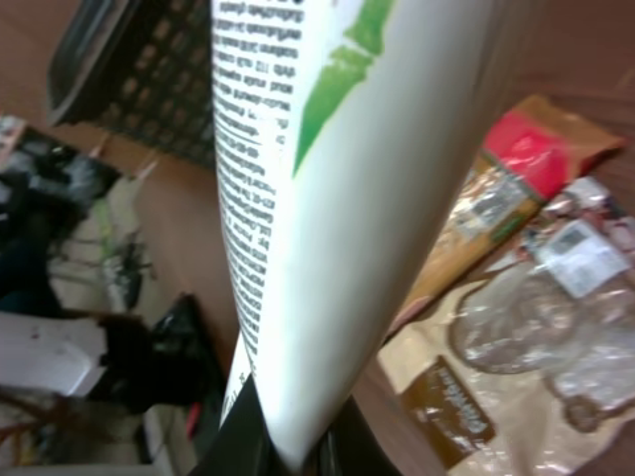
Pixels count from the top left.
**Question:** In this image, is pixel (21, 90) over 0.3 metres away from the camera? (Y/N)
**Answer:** Y.

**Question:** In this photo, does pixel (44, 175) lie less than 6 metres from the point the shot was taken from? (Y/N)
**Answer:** Y.

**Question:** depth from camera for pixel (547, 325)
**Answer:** About 0.323 metres.

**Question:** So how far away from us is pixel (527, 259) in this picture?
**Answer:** About 0.344 metres.

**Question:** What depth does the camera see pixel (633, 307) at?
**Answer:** About 0.287 metres.

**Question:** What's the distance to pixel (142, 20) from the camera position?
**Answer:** About 0.428 metres.

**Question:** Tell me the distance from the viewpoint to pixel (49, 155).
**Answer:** About 3.423 metres.

